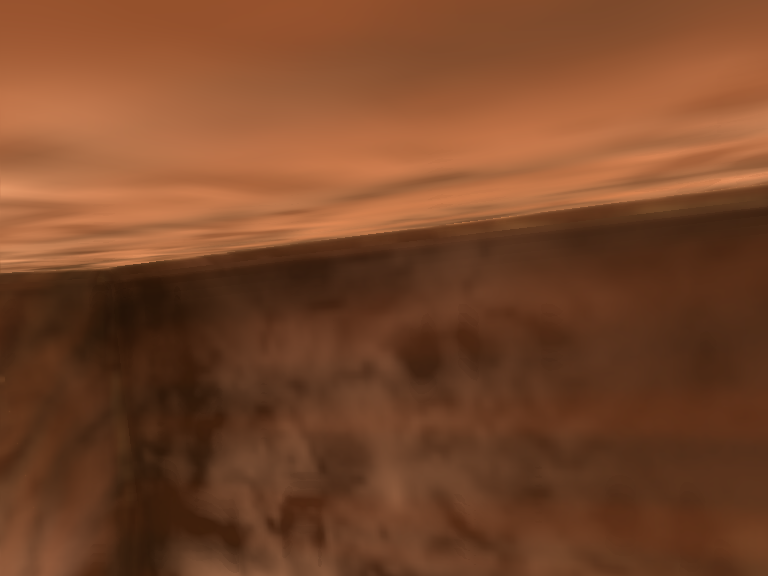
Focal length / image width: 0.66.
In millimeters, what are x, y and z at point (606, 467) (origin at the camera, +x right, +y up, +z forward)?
(93, -75, 216)

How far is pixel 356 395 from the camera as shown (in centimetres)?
25.6

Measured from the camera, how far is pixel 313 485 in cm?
27.0

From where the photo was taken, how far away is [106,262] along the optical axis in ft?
0.82

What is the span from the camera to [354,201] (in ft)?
0.39

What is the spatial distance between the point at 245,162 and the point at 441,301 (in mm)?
176

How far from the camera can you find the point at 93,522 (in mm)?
293

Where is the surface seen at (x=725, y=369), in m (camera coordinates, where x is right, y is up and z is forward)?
(0.131, -0.031, 0.197)

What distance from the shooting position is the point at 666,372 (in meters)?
0.20

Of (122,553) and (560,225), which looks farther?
(122,553)

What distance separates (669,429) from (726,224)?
0.08 meters

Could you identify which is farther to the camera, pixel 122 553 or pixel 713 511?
pixel 122 553

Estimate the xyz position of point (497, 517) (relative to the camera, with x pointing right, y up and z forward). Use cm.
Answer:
(5.2, -10.5, 23.4)

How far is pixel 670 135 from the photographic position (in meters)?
0.08

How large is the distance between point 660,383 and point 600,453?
38 mm

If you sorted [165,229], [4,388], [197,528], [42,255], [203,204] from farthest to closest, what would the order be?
[197,528]
[4,388]
[42,255]
[165,229]
[203,204]

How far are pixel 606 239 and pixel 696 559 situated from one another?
133 mm

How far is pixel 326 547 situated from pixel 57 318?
19.2cm

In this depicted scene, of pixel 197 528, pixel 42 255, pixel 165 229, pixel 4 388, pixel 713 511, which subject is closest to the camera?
pixel 165 229

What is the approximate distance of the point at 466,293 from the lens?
0.23 metres

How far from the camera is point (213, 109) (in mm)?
46

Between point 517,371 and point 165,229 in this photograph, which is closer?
point 165,229

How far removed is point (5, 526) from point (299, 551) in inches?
5.66
